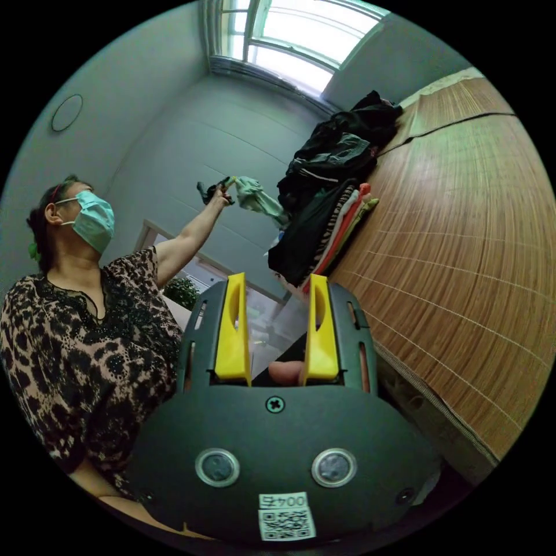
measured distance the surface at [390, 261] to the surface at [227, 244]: 1852 mm
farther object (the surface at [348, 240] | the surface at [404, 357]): the surface at [348, 240]
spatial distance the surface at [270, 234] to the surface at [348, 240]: 1547 mm
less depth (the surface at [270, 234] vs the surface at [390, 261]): the surface at [390, 261]
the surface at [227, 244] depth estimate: 1879 mm
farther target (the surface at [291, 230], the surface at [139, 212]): the surface at [139, 212]
